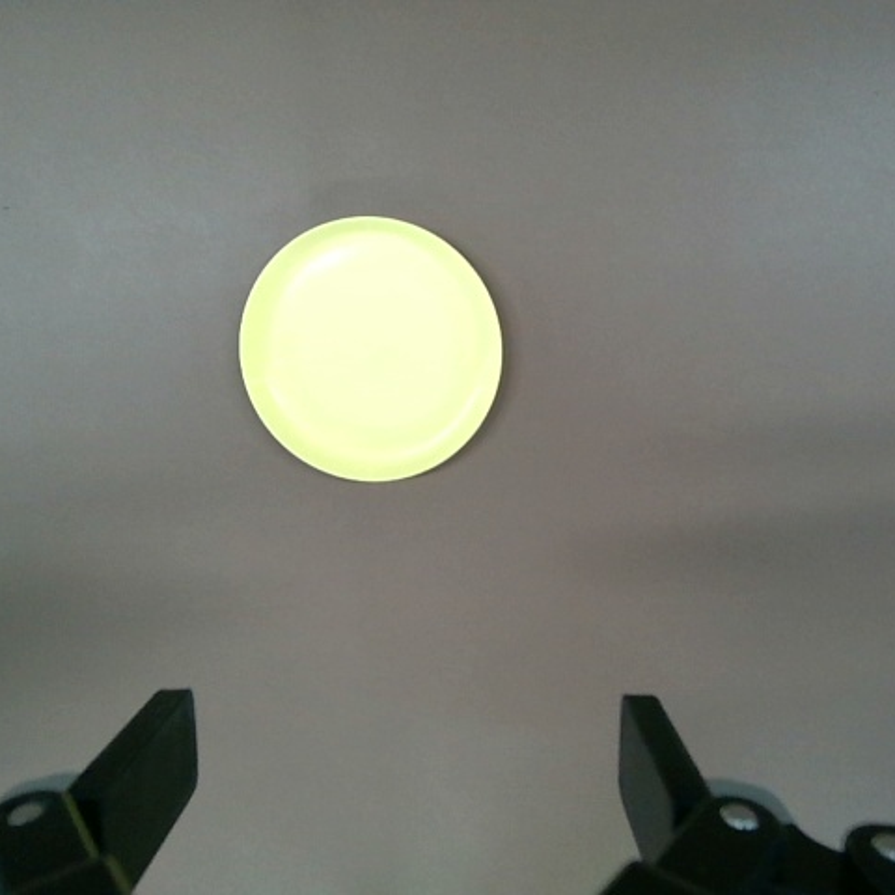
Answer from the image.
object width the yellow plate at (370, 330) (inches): 7.3
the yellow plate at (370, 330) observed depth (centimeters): 51.5
